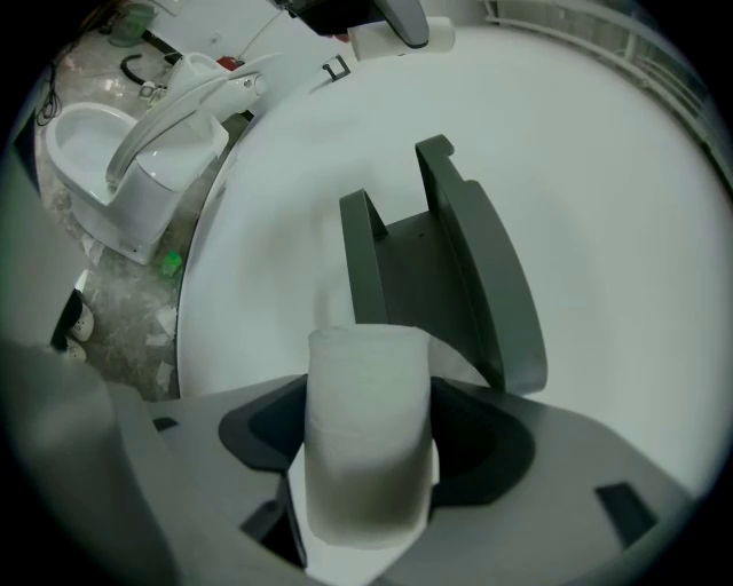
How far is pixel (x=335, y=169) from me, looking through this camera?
around 266 mm
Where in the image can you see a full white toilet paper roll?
(x=367, y=429)
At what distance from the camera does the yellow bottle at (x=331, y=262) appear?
not in view
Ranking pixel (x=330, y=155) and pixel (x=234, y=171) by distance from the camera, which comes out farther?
pixel (x=234, y=171)
